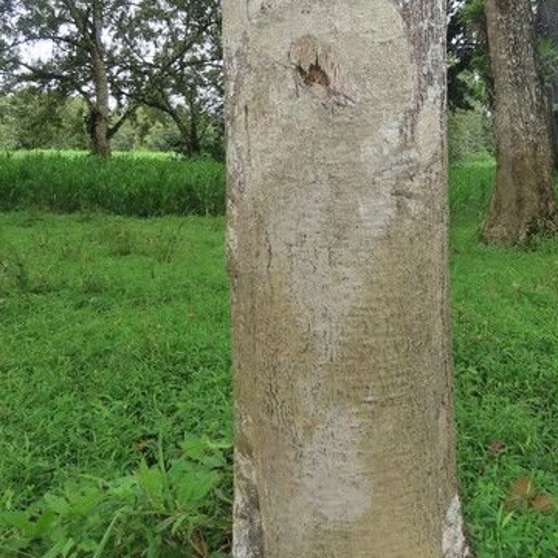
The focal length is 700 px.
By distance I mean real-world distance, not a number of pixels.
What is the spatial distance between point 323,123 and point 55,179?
28.1 feet

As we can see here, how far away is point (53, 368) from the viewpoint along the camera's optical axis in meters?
3.29

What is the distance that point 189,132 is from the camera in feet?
64.3

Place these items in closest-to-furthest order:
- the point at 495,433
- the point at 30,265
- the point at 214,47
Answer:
the point at 495,433 → the point at 30,265 → the point at 214,47

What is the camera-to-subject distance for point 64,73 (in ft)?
58.4

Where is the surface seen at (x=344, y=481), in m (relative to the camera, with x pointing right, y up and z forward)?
(0.11, -0.32, 1.11)

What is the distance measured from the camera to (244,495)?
1.43 m

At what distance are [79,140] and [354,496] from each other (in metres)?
24.8

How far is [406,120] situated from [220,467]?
3.75 ft

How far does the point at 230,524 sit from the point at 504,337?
83.5 inches

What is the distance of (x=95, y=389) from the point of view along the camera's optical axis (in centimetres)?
303

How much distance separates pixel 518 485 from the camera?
210cm

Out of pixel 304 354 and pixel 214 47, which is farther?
pixel 214 47

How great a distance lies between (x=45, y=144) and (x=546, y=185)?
21.8 meters

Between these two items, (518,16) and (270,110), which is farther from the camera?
(518,16)

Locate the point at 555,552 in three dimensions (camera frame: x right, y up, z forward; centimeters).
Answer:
(72, -71, 180)

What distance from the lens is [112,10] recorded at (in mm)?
17088

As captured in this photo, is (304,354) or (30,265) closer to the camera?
(304,354)

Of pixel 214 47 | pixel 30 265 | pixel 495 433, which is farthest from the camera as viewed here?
pixel 214 47

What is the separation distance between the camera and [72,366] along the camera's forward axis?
129 inches

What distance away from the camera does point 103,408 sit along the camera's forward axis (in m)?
2.80

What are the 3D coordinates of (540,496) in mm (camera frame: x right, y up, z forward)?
(784, -654, 2062)

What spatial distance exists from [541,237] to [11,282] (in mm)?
4148
